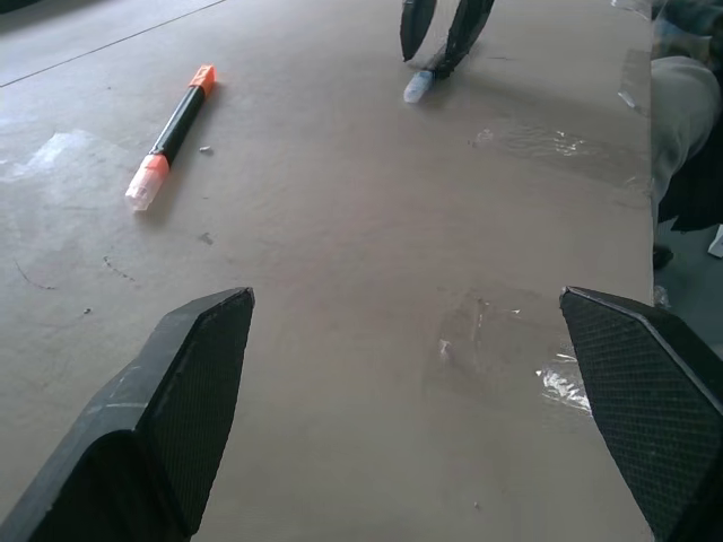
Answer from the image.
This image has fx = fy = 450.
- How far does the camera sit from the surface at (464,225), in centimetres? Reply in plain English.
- The surface at (464,225) is at a depth of 20.3 cm.
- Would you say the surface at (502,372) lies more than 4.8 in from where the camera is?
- Yes
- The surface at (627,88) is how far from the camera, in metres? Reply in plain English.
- The surface at (627,88) is at a depth of 0.306 m.
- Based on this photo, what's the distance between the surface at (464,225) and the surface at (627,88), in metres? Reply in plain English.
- The straight-line distance between the surface at (464,225) and the surface at (627,88) is 0.203 m.
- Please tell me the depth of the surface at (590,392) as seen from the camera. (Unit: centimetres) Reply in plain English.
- The range from the camera to the surface at (590,392) is 8.9 cm.
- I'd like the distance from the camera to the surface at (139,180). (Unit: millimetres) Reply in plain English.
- The surface at (139,180) appears at a camera distance of 211 mm.
